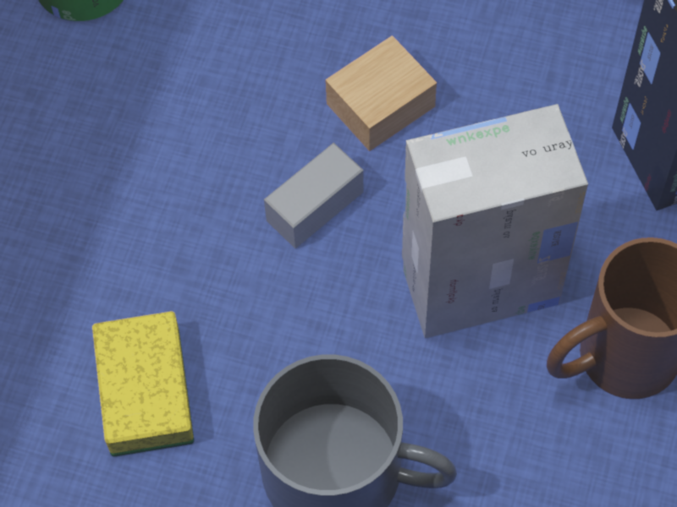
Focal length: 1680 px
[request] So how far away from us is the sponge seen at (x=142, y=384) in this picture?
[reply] 110.0 centimeters
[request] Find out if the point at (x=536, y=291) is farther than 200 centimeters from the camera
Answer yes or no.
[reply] no
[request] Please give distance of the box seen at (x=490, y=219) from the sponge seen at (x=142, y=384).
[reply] 26.2 centimeters
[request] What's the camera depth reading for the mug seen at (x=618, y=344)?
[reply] 105.5 centimeters
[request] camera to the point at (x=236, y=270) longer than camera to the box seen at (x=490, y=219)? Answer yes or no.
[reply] yes
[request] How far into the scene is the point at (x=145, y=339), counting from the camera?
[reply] 111.4 centimeters
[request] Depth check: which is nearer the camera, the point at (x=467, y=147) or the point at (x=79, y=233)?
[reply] the point at (x=467, y=147)
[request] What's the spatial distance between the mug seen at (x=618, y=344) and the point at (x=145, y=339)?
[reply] 31.0 centimeters
